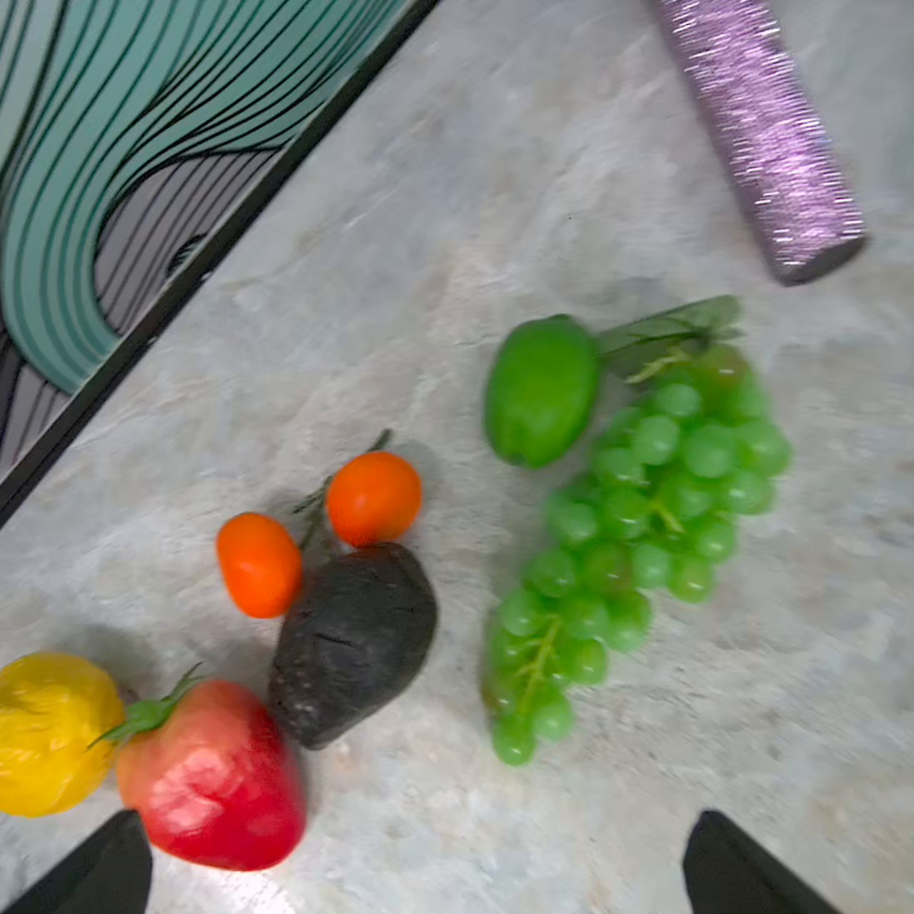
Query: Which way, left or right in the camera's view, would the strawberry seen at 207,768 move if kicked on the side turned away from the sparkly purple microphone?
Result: Right.
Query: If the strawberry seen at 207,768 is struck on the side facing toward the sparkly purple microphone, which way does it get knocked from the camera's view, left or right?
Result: Left.
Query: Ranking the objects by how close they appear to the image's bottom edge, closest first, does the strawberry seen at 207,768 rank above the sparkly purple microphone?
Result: Yes.
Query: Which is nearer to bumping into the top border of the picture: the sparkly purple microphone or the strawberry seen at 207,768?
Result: The sparkly purple microphone.
